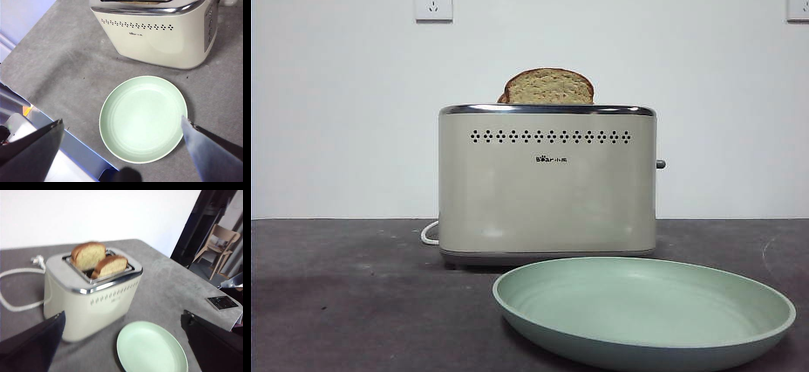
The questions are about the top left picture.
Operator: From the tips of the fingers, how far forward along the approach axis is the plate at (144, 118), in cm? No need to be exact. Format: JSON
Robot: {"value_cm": 23}
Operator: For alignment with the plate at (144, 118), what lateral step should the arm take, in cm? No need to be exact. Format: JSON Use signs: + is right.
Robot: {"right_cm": 5}
